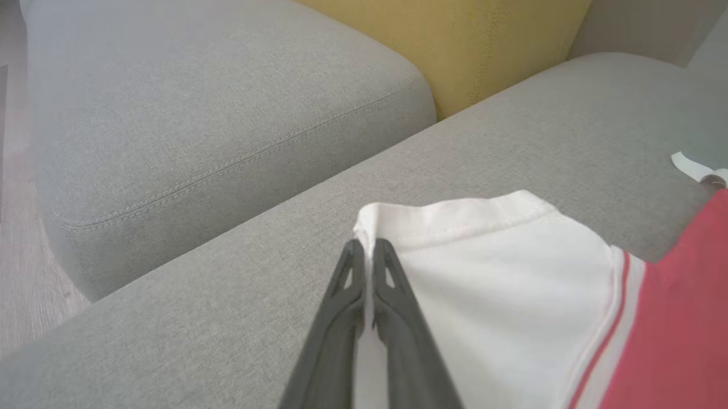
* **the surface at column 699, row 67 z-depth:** 50 cm
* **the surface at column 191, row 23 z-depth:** 56 cm
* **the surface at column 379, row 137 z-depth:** 46 cm
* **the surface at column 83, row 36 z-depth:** 55 cm
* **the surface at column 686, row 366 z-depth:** 15 cm
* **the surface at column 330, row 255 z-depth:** 22 cm
